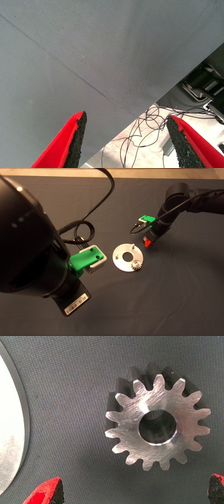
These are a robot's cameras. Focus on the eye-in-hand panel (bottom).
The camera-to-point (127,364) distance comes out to 11 cm.
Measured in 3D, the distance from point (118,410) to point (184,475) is 7 cm.
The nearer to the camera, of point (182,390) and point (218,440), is point (182,390).
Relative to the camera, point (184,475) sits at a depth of 13 cm.
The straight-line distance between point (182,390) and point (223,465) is 7 cm.
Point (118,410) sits 9 cm from the camera.
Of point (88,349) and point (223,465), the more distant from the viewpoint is point (223,465).
